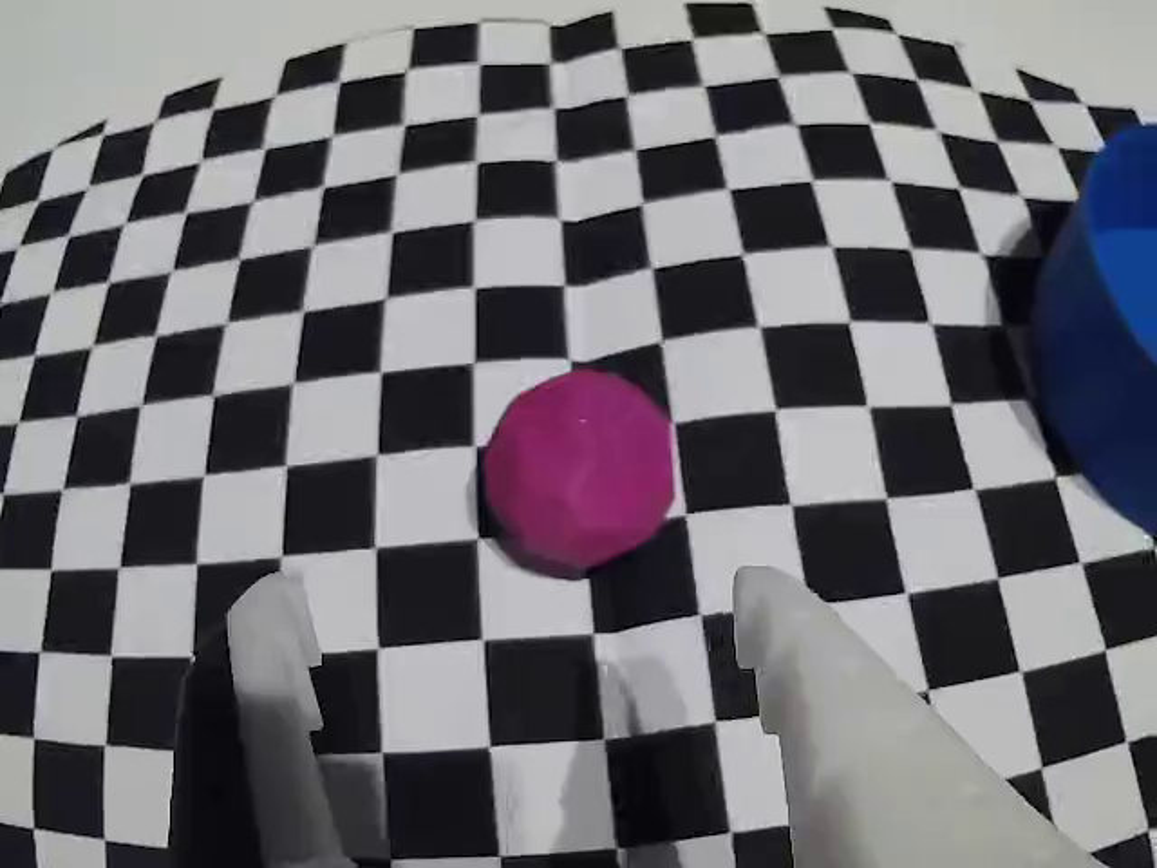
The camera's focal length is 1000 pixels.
- I'd like to know the width of the pink ball near [581, 471]. Use centimeters.
- 3.5 cm
- Find the distance between the pink ball near [581, 471] and the blue box near [1103, 342]. Use centimeters.
- 10.4 cm
